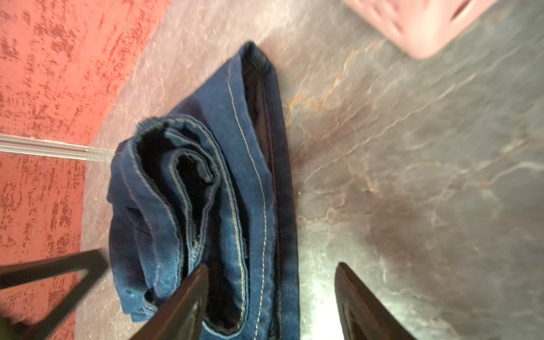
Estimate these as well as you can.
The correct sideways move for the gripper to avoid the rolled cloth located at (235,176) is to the right.
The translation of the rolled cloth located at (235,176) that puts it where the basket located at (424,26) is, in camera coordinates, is 8.8cm to the right, 6.1cm up and 6.9cm back.
